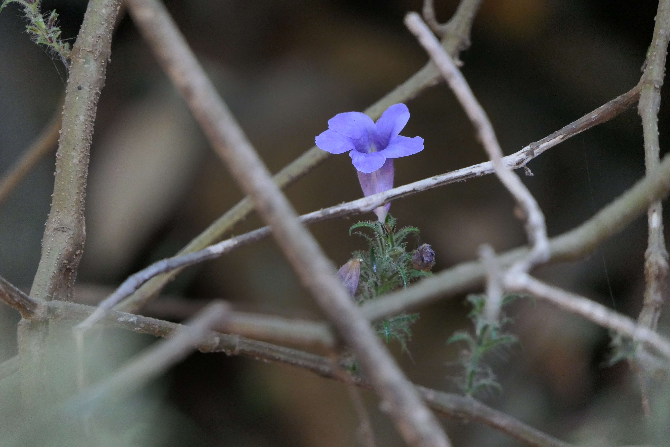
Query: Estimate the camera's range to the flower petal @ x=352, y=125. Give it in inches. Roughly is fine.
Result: ~10 inches
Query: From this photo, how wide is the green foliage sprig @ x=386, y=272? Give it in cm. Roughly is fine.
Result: ~2 centimetres
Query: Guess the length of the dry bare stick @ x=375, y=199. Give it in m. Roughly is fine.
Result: ~0.15 metres
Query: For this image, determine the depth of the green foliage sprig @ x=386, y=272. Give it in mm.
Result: ~218 millimetres
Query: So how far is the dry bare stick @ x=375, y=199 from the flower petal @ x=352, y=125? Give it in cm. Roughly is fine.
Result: ~5 centimetres
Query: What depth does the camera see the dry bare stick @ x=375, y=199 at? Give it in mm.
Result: ~205 millimetres
